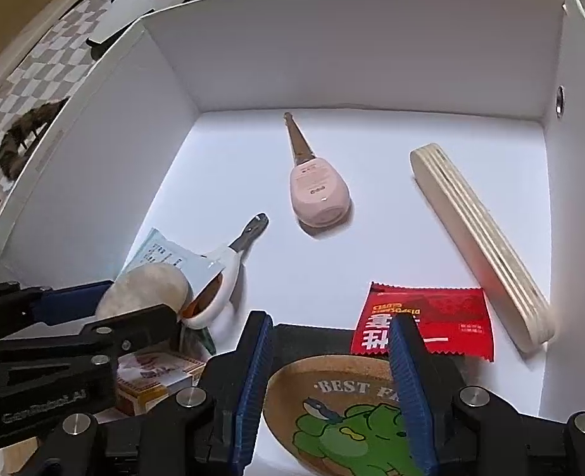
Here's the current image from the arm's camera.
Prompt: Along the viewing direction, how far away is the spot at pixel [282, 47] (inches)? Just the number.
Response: 10.1

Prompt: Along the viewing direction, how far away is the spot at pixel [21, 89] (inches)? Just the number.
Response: 21.1

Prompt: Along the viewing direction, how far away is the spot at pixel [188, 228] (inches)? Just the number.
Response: 11.3

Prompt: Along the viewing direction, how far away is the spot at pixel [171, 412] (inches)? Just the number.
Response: 3.0

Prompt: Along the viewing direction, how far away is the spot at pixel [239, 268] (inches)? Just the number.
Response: 9.6

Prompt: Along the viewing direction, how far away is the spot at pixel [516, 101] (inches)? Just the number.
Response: 8.9

